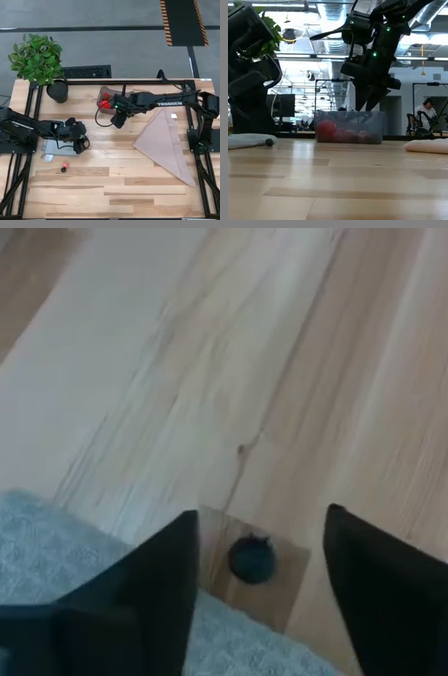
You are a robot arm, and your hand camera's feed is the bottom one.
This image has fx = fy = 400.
How would the gripper need to translate, in its own coordinates, for its tips to touch the small dark berry seen at <250, 558>? Give it in mm. Digits only. Count right and down and forward as positive. Answer: (-1, 21, 17)
